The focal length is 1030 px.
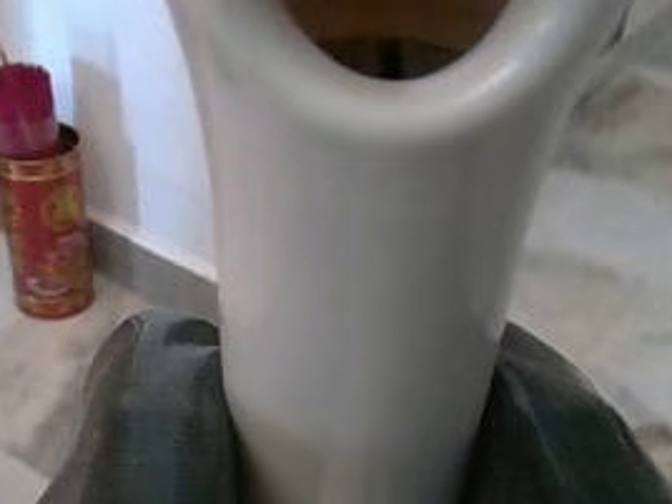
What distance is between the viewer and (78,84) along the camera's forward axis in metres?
1.175

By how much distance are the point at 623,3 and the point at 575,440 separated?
0.031 m

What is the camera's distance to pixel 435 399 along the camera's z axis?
72 millimetres

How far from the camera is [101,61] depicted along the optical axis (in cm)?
113.1

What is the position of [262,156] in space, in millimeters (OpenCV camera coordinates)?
(-4, -6, 62)

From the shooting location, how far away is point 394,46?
0.217 ft

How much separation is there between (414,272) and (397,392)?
1.0 centimetres

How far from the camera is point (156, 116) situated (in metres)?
1.119

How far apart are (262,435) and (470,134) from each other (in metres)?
0.029

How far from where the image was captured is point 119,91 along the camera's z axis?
3.733 ft

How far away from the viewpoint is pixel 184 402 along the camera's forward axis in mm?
75

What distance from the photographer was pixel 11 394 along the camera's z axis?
43.87 inches

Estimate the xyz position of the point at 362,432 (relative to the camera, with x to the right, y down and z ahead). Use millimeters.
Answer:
(2, 13, 72)

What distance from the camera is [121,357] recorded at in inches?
3.27

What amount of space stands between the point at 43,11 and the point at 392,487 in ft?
3.825

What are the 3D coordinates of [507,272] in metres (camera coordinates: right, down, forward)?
(0.011, 0.001, 0.069)
